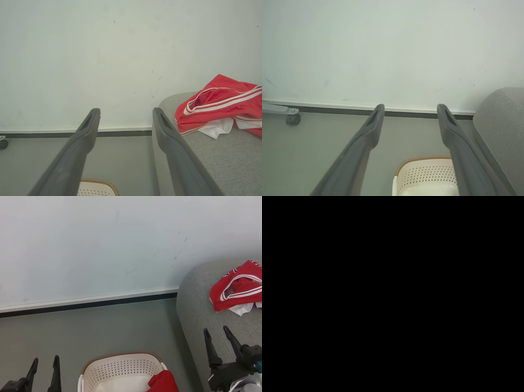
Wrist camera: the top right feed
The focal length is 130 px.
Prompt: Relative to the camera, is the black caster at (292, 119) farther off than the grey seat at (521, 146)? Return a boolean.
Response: True

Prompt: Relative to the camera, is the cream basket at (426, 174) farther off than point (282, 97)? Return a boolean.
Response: False

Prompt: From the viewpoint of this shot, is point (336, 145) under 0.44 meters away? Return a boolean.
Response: False

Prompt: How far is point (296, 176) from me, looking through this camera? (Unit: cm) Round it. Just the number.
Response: 49

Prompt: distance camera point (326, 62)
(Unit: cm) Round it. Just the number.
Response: 61

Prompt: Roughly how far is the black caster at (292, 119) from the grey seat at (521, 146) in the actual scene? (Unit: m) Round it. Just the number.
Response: 0.93

